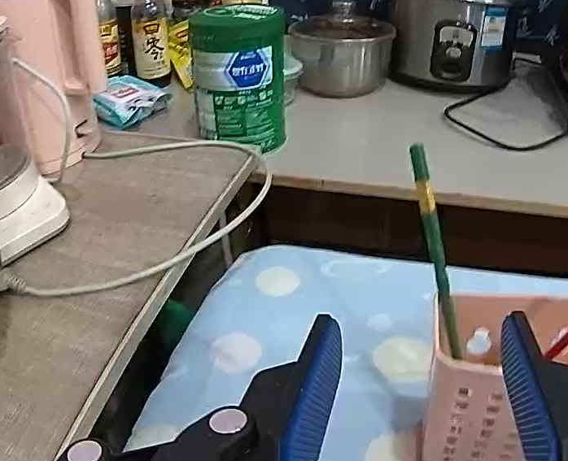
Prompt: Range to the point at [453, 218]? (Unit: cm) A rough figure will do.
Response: 69cm

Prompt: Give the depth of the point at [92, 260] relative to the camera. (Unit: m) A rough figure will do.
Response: 0.47m

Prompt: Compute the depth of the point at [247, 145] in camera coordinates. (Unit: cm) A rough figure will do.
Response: 64cm

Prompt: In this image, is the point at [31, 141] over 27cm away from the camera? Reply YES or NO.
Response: YES

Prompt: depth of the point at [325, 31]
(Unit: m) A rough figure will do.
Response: 0.78m

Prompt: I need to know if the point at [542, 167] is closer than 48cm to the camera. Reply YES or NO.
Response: NO

